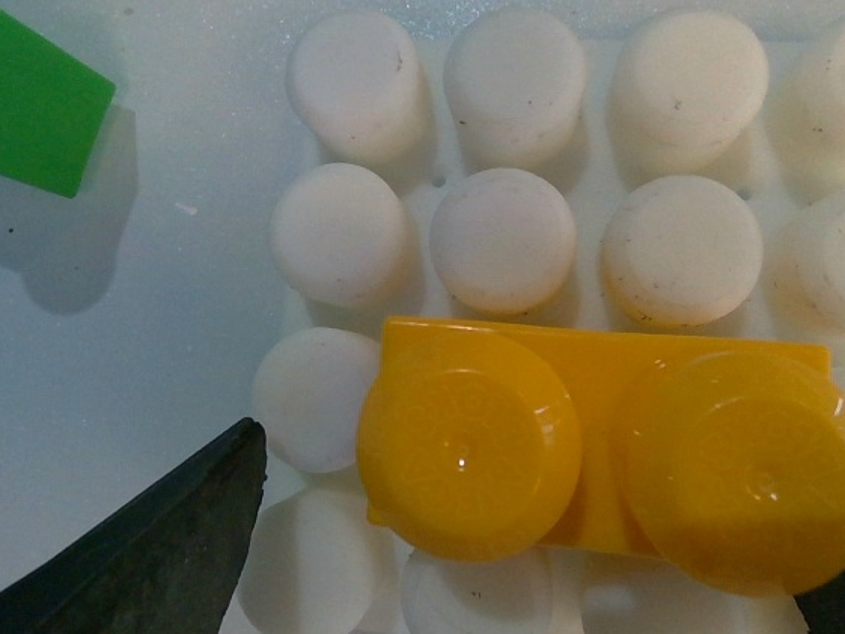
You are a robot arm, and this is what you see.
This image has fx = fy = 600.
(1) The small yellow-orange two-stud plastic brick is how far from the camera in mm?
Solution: From where the picture was taken, the small yellow-orange two-stud plastic brick is about 78 millimeters away.
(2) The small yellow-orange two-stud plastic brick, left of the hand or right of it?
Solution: Relative to my fingers, the small yellow-orange two-stud plastic brick is on my right.
